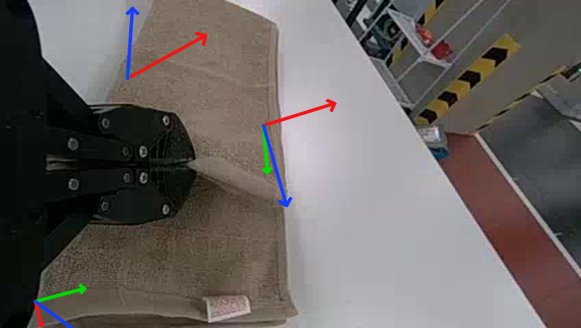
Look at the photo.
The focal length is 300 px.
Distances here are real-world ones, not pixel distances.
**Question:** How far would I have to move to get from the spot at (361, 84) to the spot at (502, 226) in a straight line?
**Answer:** Estimated: 7.2 ft.

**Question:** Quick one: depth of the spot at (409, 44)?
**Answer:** Around 7.7 ft.

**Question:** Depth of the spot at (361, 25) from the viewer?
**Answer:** The camera is 9.1 ft from the spot at (361, 25).

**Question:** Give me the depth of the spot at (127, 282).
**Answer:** The depth is 0.6 ft.

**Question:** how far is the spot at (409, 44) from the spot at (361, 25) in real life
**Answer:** Close to 2.1 ft.

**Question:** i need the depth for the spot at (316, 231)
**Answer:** I'd estimate 1.1 ft.

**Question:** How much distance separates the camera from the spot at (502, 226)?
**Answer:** The spot at (502, 226) sits about 7.1 ft away.

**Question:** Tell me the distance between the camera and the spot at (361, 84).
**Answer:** 1.9 ft, roughly.

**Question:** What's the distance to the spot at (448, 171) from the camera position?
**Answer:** Depth: 7.3 ft.

